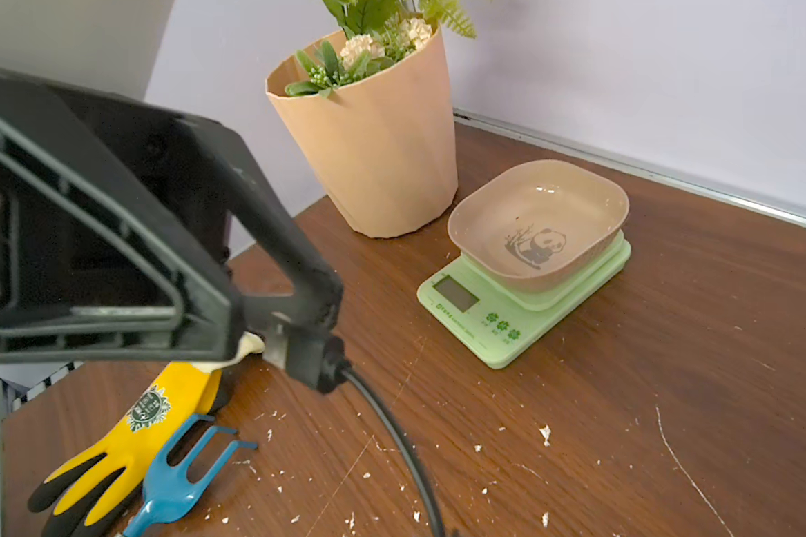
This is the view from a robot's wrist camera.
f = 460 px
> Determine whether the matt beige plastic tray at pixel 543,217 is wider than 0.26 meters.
nope
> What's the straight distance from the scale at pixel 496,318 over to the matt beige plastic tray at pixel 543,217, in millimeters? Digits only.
122
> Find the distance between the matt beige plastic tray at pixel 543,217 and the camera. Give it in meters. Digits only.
0.478
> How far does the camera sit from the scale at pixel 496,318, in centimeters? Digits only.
42.6
